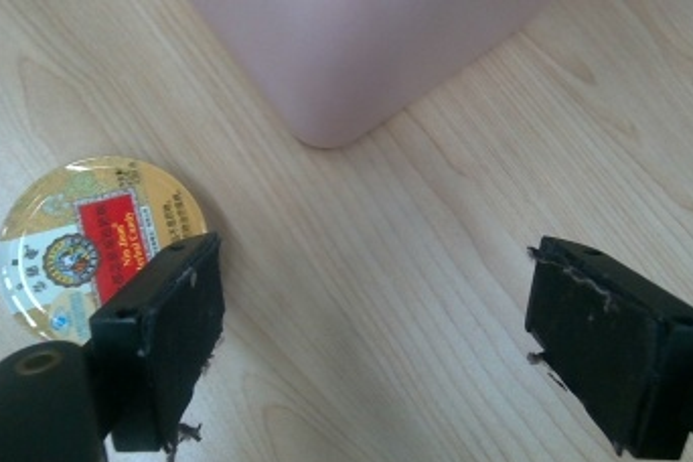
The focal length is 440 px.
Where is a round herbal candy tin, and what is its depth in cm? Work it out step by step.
Position in the image: (106, 209)
Edges: (11, 306), (159, 171)
Size in pixels = sqrt((159 - 11)**2 + (306 - 171)**2) = 200 px
Actual size ~ 6.5 cm
Depth = focal length * actual size / size in pixels = 440 * 6.5 / 200 = 14.3 cm
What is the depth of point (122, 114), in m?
0.183
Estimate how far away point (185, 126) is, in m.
0.187
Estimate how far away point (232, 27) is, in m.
0.169
